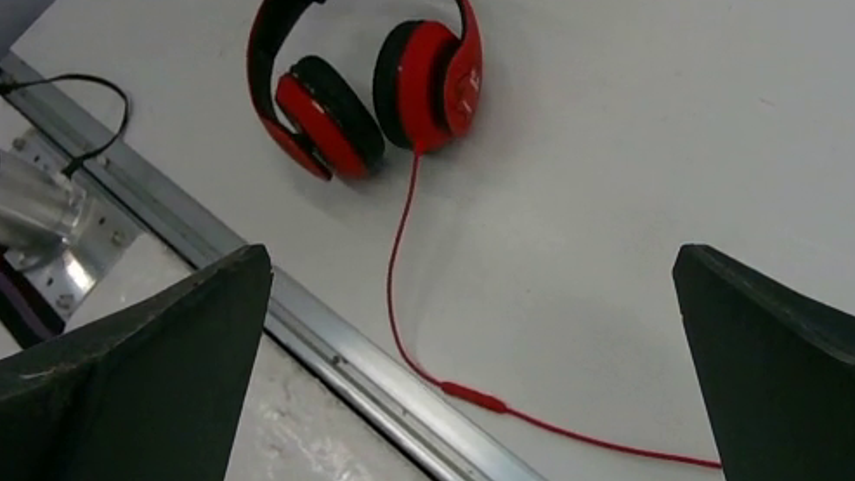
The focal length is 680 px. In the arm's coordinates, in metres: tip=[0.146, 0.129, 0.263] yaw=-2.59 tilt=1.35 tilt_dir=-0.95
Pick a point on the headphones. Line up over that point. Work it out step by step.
Headphones: pixel (427, 79)
Spot straight below the gripper: (624, 413)
Error right in the picture ≈ -0.092 m
Error up in the picture ≈ 0.192 m
Picture right, in the arm's axes = (cos(yaw), sin(yaw)) = (cos(-2.59), sin(-2.59)) = (-0.852, -0.524)
Picture up, in the arm's axes = (-sin(yaw), cos(yaw)) = (0.524, -0.852)
Move = error right * picture right + error up * picture up = -0.092 * (-0.852, -0.524) + 0.192 * (0.524, -0.852) = (0.179, -0.115) m
Target = tip + move = (0.146, 0.129) + (0.179, -0.115) = (0.325, 0.014) m
Length of the move = sqrt(0.179^2 + (-0.115)^2) = 0.213 m
Lined up before the move (within 0.02 m)? 0.213 >= 0.02, so no
